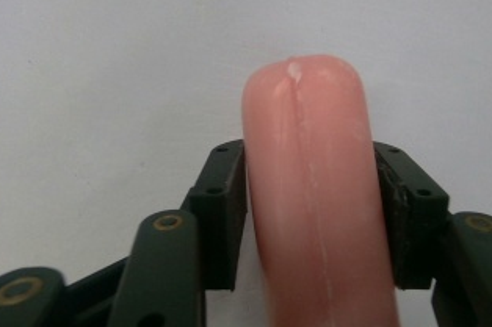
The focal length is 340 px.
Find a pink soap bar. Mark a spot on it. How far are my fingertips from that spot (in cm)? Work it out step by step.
Where the fingertips would meet: at (314, 183), depth: about 11.2 cm
Pink soap bar: at (314, 190), depth: about 7.7 cm
Ahead = object depth - fingertip depth = 7.7 - 11.2 = -3.5 cm
Right of the fingertips: about -0.3 cm
Down from the fingertips: about 0.1 cm
Straight-line distance = sqrt(ahead^2 + right^2 + down^2) = sqrt((-3.5)^2 + (-0.3)^2 + 0.1^2) = 3.5 cm
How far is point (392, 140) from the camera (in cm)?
13.3
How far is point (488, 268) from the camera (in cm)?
6.1
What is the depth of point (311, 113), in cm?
7.8
